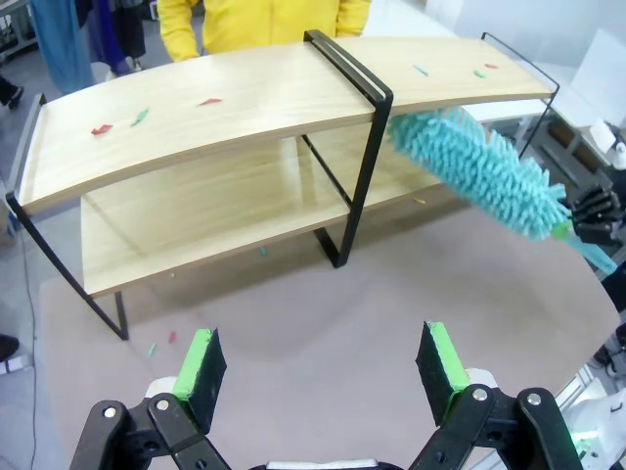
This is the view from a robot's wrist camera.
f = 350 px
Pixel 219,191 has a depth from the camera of 52.7 centimetres.
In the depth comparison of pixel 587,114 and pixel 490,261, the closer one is pixel 490,261.
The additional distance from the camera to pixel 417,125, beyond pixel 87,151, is 14.5 centimetres.
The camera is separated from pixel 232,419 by 48.6 centimetres.
